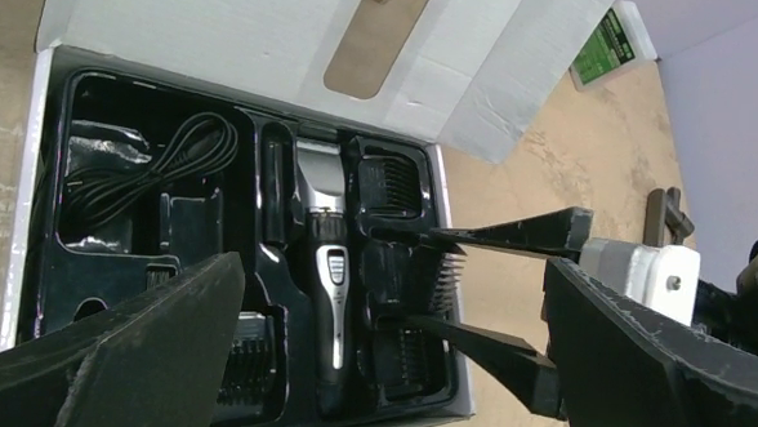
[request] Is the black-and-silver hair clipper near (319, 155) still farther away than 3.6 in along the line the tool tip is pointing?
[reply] yep
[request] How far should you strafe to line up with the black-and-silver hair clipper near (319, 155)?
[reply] Best guess: 2.5 in left.
